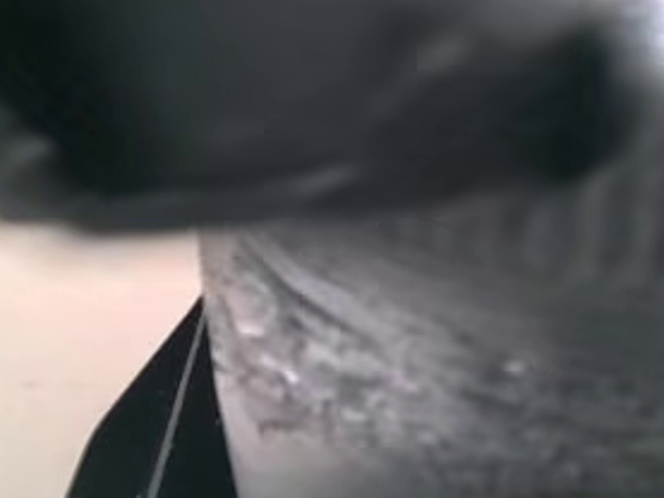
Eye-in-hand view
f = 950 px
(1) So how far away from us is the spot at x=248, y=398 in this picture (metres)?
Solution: 0.060 m.
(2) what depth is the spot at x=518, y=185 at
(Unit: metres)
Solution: 0.051 m.
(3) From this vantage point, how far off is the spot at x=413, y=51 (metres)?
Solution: 0.050 m.
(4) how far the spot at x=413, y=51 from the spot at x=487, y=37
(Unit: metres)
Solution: 0.004 m.
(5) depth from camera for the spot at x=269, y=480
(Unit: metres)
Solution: 0.061 m.
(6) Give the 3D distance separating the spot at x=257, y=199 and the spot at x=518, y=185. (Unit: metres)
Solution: 0.016 m.
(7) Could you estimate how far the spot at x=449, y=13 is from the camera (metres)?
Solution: 0.049 m.
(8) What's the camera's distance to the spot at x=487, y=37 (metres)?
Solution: 0.049 m.
